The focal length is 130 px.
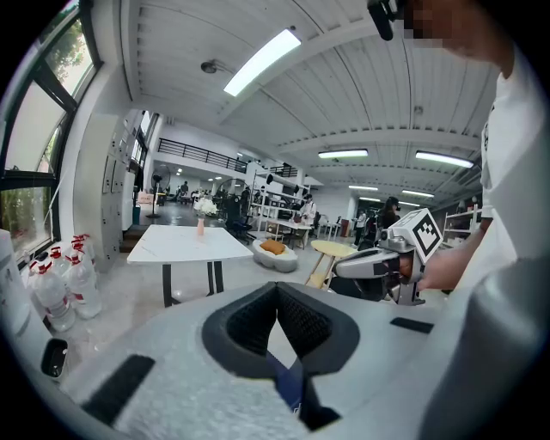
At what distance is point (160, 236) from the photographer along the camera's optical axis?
73.1cm

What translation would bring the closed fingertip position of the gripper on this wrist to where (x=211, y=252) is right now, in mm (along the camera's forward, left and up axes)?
(610, 375, -150)

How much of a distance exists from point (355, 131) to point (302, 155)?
198.4cm

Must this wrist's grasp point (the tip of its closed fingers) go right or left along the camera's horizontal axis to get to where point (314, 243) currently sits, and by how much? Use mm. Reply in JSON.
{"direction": "right", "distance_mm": 484}

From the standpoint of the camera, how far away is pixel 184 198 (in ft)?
13.520

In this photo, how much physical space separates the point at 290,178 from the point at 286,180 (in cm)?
176.5

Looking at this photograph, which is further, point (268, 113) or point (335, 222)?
point (335, 222)

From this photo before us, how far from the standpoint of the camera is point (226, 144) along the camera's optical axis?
414.0 cm

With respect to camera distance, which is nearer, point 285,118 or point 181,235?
point 181,235

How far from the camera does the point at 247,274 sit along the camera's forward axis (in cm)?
183.6

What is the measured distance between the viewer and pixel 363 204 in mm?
4359

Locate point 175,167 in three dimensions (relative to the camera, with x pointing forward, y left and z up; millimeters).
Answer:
(3924, 3569, 1871)

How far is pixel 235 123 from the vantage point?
2.636 metres

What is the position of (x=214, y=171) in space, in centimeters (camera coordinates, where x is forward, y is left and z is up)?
(423.1, 208.5, 165.8)

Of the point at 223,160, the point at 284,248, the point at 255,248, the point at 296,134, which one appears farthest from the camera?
the point at 223,160

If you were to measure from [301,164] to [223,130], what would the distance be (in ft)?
9.553

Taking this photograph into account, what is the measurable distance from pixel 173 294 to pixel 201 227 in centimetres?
87.5

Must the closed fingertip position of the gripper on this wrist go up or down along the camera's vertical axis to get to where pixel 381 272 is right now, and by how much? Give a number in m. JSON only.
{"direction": "down", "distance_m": 0.031}

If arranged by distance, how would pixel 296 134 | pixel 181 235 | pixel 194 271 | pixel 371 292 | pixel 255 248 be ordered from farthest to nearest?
pixel 296 134
pixel 255 248
pixel 194 271
pixel 181 235
pixel 371 292

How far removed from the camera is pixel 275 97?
1726 mm

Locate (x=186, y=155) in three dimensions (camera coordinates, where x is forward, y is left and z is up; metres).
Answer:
(3.824, 3.042, 2.226)

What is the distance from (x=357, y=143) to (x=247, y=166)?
139.98 inches

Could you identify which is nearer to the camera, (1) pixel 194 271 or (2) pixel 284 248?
(1) pixel 194 271

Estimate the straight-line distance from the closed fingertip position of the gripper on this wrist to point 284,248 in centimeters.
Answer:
242.2

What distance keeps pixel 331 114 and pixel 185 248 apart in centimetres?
286.7

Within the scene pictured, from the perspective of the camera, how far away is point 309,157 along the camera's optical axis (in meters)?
3.921

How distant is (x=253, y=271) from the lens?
77.87 inches
